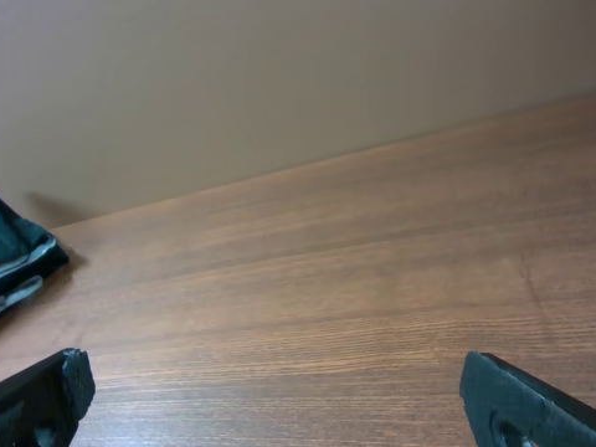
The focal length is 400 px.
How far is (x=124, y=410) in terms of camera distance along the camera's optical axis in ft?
1.07

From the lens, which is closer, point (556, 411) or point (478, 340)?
point (556, 411)

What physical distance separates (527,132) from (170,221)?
49.5 cm

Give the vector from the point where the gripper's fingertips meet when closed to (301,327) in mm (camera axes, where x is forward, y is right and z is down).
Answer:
(252, 7, 54)

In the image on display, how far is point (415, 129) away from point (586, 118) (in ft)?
0.64

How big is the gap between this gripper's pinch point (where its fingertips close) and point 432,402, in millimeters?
203

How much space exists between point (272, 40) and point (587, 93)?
409mm

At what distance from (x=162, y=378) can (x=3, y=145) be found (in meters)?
0.56

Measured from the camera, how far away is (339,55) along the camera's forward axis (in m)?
0.53

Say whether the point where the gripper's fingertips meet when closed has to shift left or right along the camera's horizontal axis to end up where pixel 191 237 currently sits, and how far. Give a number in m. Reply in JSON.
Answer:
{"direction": "left", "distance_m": 0.140}

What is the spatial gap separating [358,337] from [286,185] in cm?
30.8

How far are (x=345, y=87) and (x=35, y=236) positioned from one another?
0.49 meters

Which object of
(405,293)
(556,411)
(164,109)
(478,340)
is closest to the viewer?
(556,411)

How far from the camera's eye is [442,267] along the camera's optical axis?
0.35 metres

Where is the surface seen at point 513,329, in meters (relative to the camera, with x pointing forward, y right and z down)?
(0.284, 0.148, 0.073)

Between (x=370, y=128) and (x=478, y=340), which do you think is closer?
(x=478, y=340)

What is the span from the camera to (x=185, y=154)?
63.8cm

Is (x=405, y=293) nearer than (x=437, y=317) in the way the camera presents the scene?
No

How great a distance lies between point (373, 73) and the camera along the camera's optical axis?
54.0 centimetres

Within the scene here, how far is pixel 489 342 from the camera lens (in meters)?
0.28

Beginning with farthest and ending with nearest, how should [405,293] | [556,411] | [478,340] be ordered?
1. [405,293]
2. [478,340]
3. [556,411]

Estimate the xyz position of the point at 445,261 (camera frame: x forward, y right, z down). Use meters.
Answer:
(0.359, 0.128, 0.033)

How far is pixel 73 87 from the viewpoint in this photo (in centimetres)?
58.5

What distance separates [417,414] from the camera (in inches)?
10.08

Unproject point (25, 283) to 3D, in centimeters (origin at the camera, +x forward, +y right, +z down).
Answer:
(54.5, -38.5, 8.5)

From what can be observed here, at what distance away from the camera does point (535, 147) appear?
463mm

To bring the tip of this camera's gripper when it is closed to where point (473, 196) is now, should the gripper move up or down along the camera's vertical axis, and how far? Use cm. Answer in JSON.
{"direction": "up", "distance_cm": 6.2}
